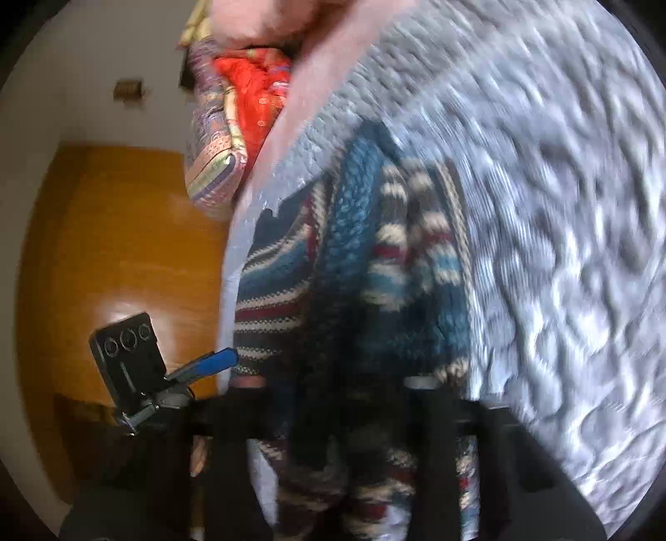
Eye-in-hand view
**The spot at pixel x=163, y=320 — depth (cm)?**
165.6

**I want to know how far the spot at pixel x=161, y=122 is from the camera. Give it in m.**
1.513

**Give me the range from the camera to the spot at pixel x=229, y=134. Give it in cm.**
55.7

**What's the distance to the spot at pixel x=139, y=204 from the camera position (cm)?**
169.0

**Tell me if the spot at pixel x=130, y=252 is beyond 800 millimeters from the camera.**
yep

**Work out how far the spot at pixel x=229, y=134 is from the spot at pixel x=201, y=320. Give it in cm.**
164.0

